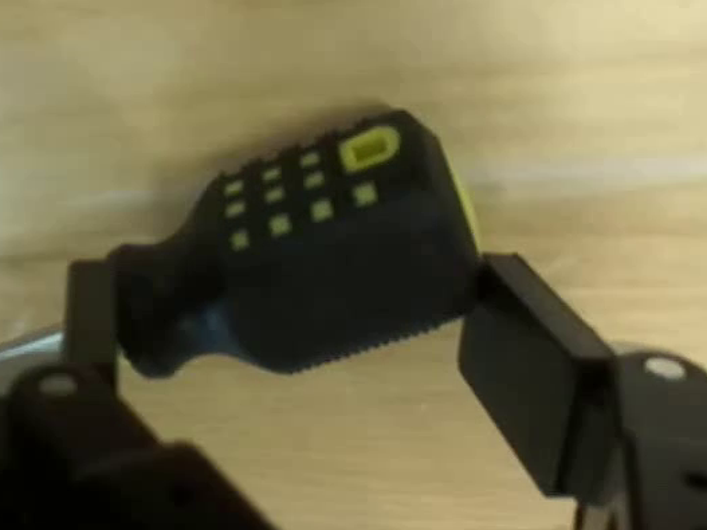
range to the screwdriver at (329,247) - 160 mm
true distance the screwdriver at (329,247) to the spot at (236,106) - 45 mm
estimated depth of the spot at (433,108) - 192 mm
